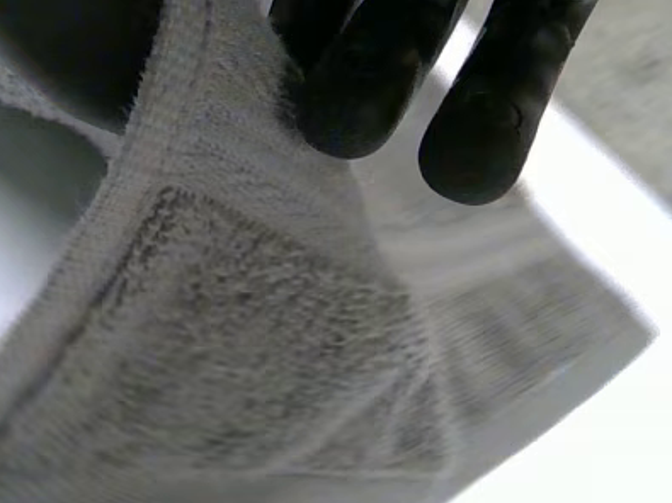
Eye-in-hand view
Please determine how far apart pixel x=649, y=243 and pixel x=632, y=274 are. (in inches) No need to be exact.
about 2 in
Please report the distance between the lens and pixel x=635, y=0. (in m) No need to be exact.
about 0.59 m
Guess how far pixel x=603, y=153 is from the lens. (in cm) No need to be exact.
about 63 cm
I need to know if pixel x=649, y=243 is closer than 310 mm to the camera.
no
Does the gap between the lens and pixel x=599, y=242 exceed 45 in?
no
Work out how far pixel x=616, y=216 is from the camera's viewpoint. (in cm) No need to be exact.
about 57 cm
